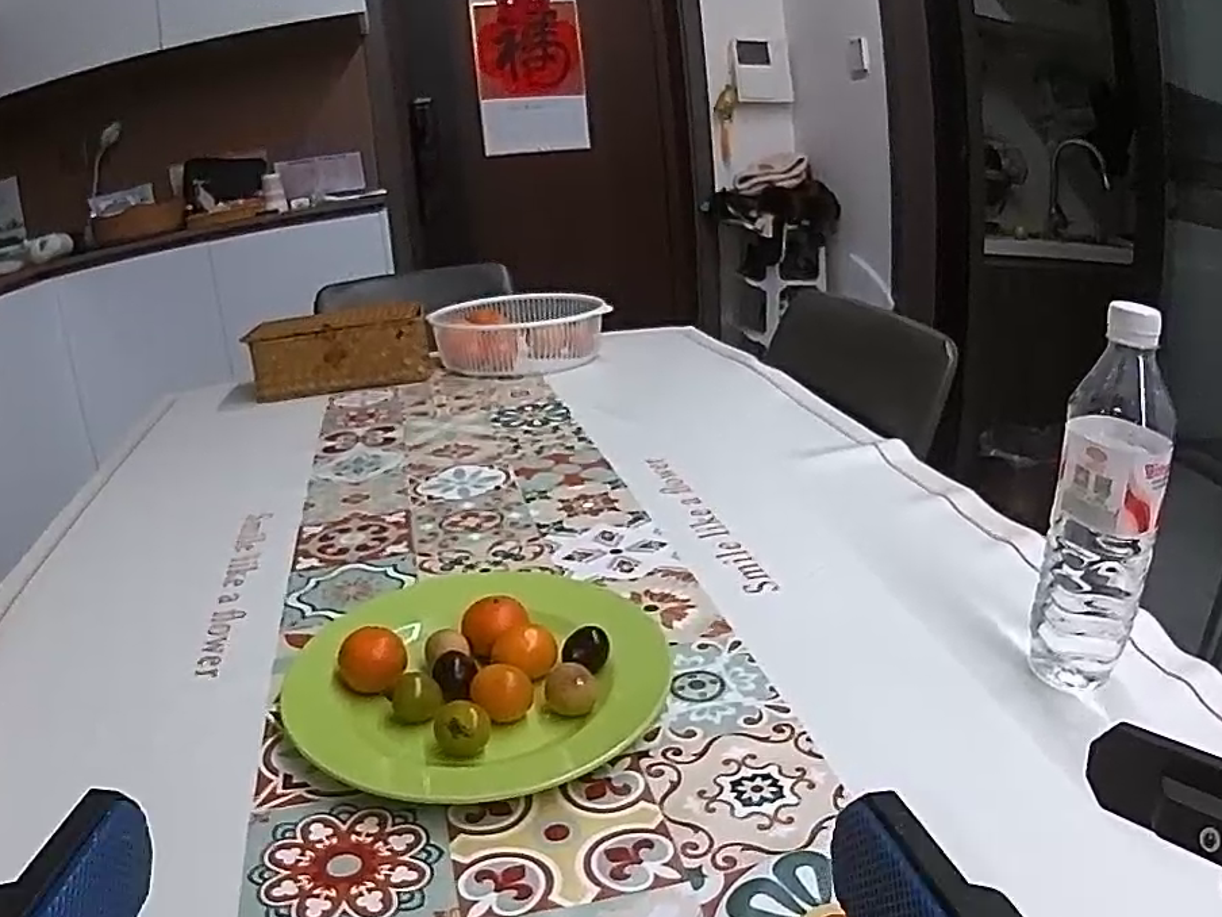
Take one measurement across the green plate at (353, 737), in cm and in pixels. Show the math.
Real size ≈ 21.8 cm
Edges: (279, 705), (671, 670)
Apparent size = √((671 − 279)² + (705 − 670)²) = 394 px
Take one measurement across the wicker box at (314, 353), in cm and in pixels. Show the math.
Real size ≈ 25.2 cm
Edges: (253, 361), (427, 339)
Apparent size = √((427 − 253)² + (361 − 339)²) = 175 px
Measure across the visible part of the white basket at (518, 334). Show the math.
Real size ≈ 23.3 cm
Edges: (436, 341), (600, 327)
Apparent size = √((600 − 436)² + (341 − 327)²) = 165 px
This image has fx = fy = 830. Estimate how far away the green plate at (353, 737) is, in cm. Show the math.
Depth = focal length × real size ÷ apparent size = 830 × 21.8 ÷ 394 = 45.9 cm
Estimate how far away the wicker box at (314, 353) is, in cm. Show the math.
Depth = focal length × real size ÷ apparent size = 830 × 25.2 ÷ 175 = 119.5 cm
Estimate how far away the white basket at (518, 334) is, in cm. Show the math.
Depth = focal length × real size ÷ apparent size = 830 × 23.3 ÷ 165 = 117.2 cm
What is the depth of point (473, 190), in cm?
237.3
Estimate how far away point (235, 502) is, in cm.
80.0
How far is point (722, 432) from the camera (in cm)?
84.9
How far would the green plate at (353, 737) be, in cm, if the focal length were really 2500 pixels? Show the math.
Depth = focal length × real size ÷ apparent size = 2500 × 21.8 ÷ 394 = 138.3 cm
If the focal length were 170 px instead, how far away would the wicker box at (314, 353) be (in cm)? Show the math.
Depth = focal length × real size ÷ apparent size = 170 × 25.2 ÷ 175 = 24.5 cm
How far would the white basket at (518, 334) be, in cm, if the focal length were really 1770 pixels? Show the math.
Depth = focal length × real size ÷ apparent size = 1770 × 23.3 ÷ 165 = 249.9 cm
